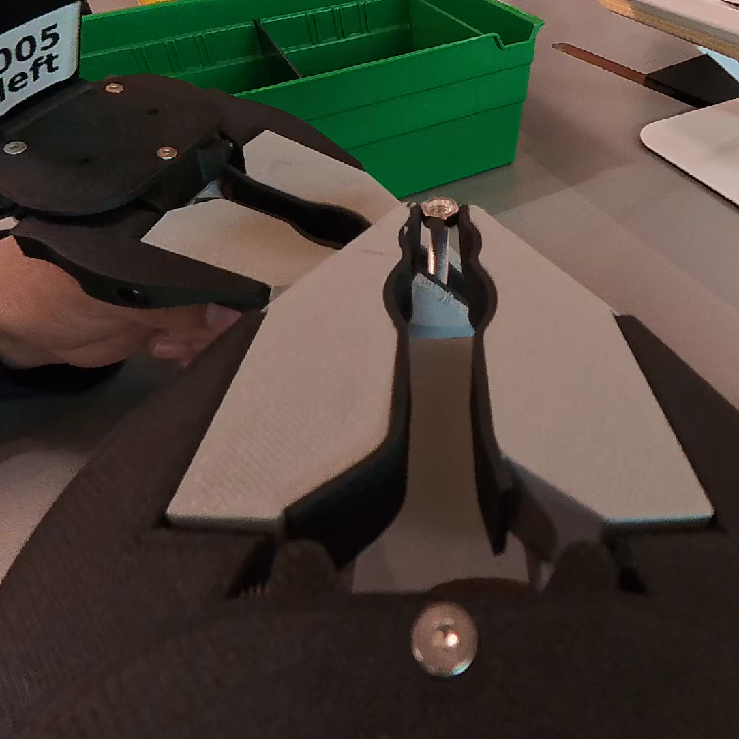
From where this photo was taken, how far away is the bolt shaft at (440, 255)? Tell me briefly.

Estimated at 5.8 in.

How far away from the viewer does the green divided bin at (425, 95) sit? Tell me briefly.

Approximately 12.0 in.

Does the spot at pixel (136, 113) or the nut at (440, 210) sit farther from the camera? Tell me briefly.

The spot at pixel (136, 113) lies farther out.

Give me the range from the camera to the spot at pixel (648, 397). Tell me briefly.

3.0 in, roughly.

